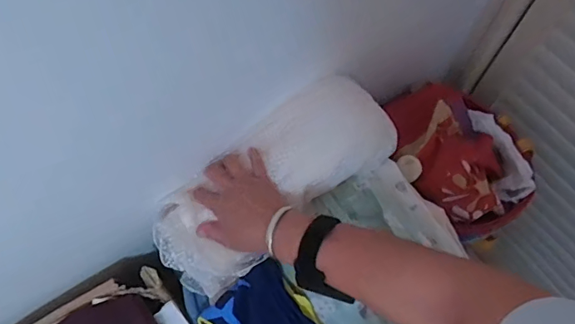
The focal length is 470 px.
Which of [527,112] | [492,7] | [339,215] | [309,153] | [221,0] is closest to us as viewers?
[339,215]

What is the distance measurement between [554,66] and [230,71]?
0.617m

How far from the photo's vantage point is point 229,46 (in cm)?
102.1

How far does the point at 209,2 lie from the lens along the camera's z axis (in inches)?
39.11

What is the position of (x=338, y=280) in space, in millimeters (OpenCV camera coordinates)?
(48, 112, 448)

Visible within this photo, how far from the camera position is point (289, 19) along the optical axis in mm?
985

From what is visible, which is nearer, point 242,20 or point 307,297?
point 307,297

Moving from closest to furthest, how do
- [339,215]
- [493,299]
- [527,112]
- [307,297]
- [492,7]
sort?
[493,299]
[307,297]
[339,215]
[492,7]
[527,112]

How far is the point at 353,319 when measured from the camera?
53.1 cm

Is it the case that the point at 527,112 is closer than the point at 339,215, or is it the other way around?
the point at 339,215

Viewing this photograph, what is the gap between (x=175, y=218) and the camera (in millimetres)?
578

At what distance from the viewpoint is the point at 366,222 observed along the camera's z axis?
1.911 feet

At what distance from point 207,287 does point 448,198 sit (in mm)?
350

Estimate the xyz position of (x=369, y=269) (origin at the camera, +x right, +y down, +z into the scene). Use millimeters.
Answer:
(74, 97, 428)

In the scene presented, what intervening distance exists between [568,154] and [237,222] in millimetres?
673

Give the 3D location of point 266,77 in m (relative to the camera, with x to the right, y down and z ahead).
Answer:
(-0.045, -0.183, 1.026)

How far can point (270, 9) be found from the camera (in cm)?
98.7

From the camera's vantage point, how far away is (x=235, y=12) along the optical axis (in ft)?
3.278

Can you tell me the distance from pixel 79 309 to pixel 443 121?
558mm

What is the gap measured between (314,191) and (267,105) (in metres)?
0.490

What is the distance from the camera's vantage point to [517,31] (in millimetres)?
828

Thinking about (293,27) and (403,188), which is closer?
(403,188)

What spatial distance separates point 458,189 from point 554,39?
1.079ft
